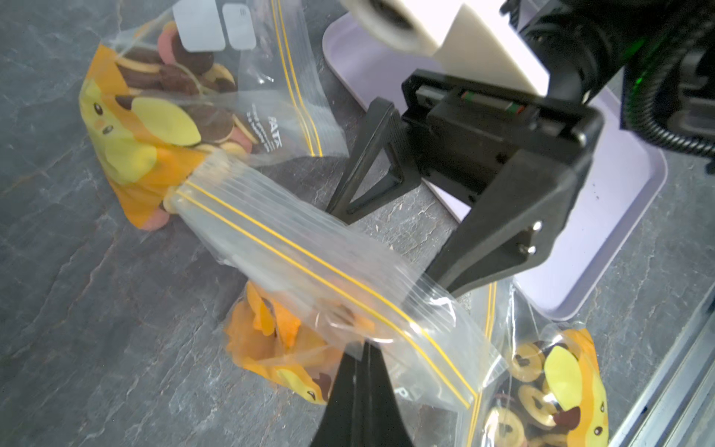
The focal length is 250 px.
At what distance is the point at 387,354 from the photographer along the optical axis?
91mm

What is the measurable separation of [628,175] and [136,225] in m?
0.530

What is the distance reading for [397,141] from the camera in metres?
0.149

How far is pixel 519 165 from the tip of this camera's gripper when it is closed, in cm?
9.3

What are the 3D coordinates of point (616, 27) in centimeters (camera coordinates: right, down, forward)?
(13.0, -9.0, 12.7)

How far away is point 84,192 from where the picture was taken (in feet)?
0.702

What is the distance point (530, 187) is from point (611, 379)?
312mm

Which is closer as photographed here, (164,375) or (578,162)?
(578,162)

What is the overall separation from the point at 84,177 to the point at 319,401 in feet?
0.864

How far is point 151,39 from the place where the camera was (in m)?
0.186

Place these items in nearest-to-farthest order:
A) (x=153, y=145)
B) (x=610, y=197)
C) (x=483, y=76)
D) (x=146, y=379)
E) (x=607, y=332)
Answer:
(x=483, y=76), (x=153, y=145), (x=146, y=379), (x=607, y=332), (x=610, y=197)

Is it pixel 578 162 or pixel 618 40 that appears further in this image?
pixel 618 40

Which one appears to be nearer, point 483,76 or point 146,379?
point 483,76

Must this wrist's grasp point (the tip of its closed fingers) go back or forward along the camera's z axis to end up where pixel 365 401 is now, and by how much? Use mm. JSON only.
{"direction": "back", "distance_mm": 27}

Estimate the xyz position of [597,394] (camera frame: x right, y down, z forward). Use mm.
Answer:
(185, 131, 196)

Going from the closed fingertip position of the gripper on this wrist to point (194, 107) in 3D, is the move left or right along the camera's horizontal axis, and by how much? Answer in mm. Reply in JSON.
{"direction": "left", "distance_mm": 117}

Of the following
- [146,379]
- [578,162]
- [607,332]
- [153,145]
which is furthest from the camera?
[607,332]

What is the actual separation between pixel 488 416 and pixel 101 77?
1.256ft

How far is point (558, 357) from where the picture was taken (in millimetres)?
191

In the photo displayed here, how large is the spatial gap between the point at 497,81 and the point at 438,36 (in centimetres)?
5.6

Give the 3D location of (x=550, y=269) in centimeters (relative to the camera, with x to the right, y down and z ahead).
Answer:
(20.5, 5.4, 27.0)

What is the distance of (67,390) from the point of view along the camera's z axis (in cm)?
19.0

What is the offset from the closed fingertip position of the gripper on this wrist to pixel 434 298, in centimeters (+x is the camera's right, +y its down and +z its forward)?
(2.9, -2.0, 0.4)

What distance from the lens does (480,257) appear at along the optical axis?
0.103 metres

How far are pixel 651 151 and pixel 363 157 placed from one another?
41.0cm

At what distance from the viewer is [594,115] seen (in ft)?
0.316

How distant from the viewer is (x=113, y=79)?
0.178 m
